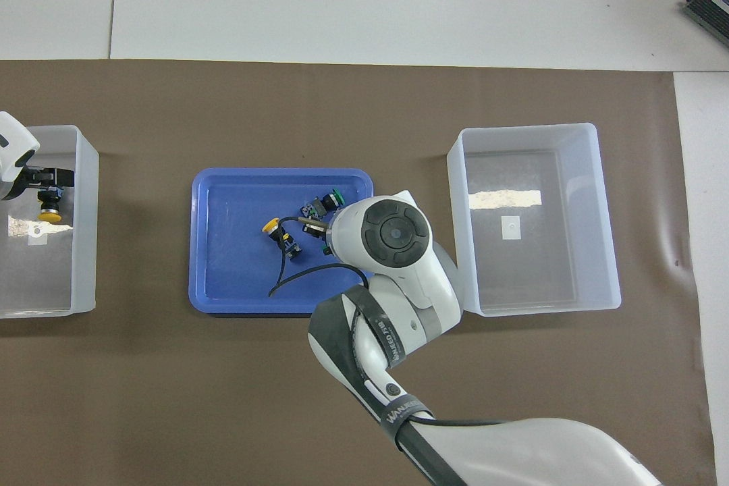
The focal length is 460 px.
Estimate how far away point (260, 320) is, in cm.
86.0
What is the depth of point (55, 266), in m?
0.857
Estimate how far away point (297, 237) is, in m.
0.870
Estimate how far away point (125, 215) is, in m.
0.886
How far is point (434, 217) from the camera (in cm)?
88.9
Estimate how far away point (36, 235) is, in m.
0.865
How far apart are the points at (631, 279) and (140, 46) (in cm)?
105.9
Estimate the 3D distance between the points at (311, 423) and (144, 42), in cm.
81.3
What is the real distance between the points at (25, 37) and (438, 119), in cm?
85.0
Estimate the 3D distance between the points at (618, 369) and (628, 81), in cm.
56.7
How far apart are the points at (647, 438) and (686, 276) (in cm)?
31.2
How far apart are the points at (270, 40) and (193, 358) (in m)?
0.642
